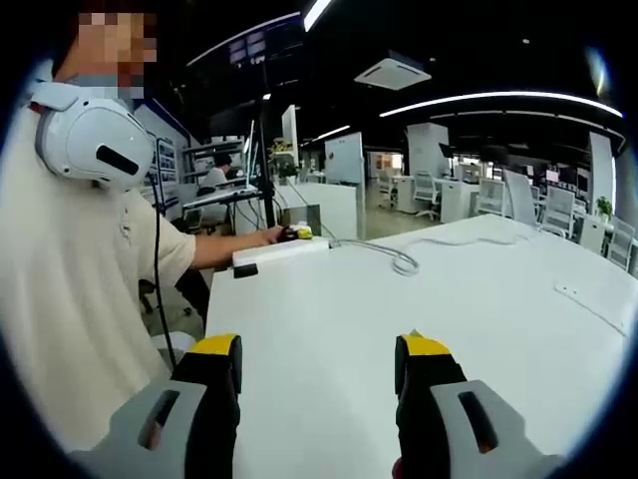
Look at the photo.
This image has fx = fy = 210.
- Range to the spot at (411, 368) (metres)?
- Roughly 0.076 m
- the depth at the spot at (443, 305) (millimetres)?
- Roughly 256 mm
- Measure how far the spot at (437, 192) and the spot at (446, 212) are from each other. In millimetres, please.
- Roughly 402 mm
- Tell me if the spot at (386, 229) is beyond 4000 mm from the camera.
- No
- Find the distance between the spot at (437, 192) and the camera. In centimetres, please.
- Roughly 320.9 cm
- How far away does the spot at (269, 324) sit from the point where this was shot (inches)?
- Roughly 10.0 in
